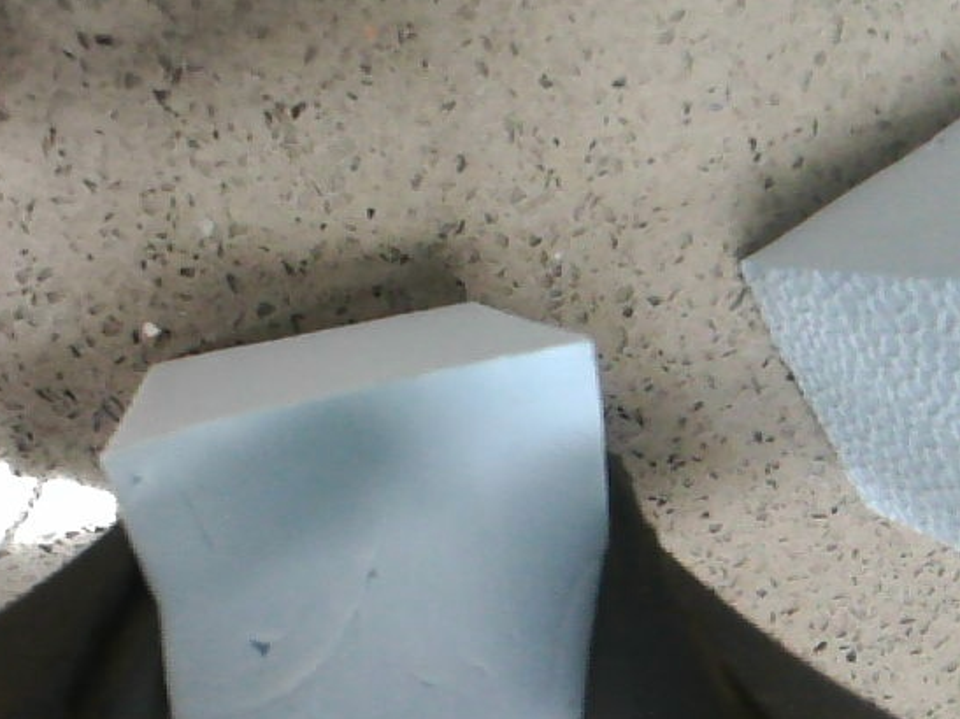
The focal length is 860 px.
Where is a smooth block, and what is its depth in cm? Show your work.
Pixel: (362, 505)
Endpoints: (164, 624), (607, 537)
Size in pixels = √((607 - 164)² + (624 - 537)²) = 451 px
Actual size ≈ 5.3 cm
Depth = focal length × actual size / size in pixels = 860 × 5.3 / 451 = 10.1 cm
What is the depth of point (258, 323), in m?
0.154
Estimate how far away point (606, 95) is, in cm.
15.7
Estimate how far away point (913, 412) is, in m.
0.140
